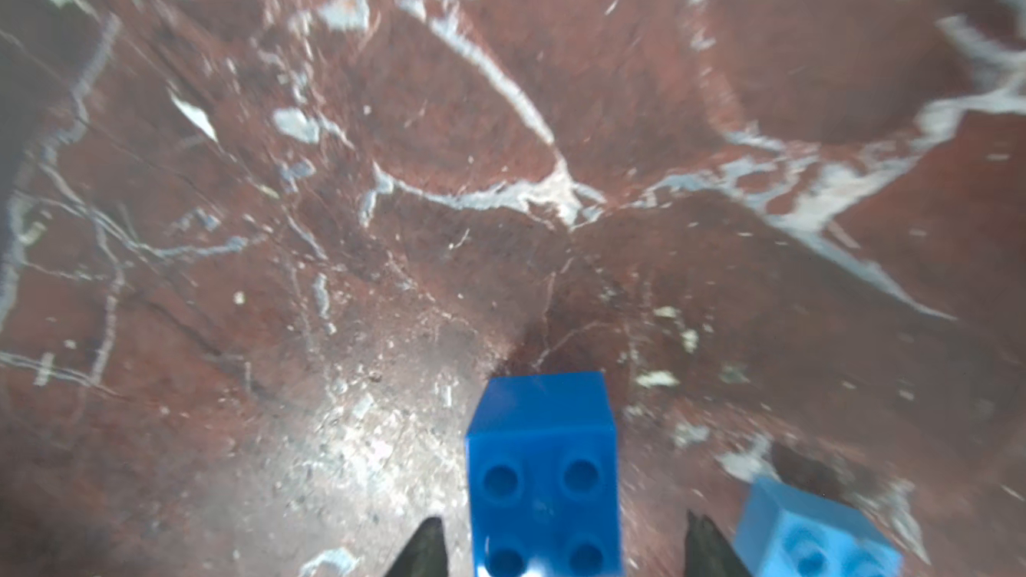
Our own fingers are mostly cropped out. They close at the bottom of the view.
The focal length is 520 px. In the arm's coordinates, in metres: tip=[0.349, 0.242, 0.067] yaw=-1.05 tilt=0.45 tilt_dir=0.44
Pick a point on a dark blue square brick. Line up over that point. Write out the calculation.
Dark blue square brick: at (541, 481)
Going straight down, the gripper lands at: (565, 512)
Error right in the picture: about -0.005 m
Error up in the picture: about 0.006 m
Picture right, in the arm's axes = (cos(yaw), sin(yaw)) = (cos(-1.05), sin(-1.05)) = (0.498, -0.867)
Picture up, in the arm's axes = (-sin(yaw), cos(yaw)) = (0.867, 0.498)
Move = error right * picture right + error up * picture up = -0.005 * (0.498, -0.867) + 0.006 * (0.867, 0.498) = (0.003, 0.007) m
New position = tip + move = (0.349, 0.242) + (0.003, 0.007) = (0.352, 0.249) m
Distance to move = sqrt(0.003^2 + 0.007^2) = 0.008 m
Lined up to begin with (within 0.02 m)? 0.008 < 0.02, so yes
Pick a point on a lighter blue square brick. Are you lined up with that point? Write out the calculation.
Lighter blue square brick: at (816, 568)
Going straight down, the gripper lands at: (565, 512)
Error right in the picture: about 0.064 m
Error up in the picture: about -0.024 m
Picture right, in the arm's axes = (cos(yaw), sin(yaw)) = (cos(-1.05), sin(-1.05)) = (0.498, -0.867)
Picture up, in the arm's axes = (-sin(yaw), cos(yaw)) = (0.867, 0.498)
Move = error right * picture right + error up * picture up = 0.064 * (0.498, -0.867) + (-0.024) * (0.867, 0.498) = (0.011, -0.067) m
New position = tip + move = (0.349, 0.242) + (0.011, -0.067) = (0.360, 0.175) m
Distance to move = sqrt(0.011^2 + (-0.067)^2) = 0.068 m
Lined up (within 0.02 m)? 0.068 >= 0.02, so no
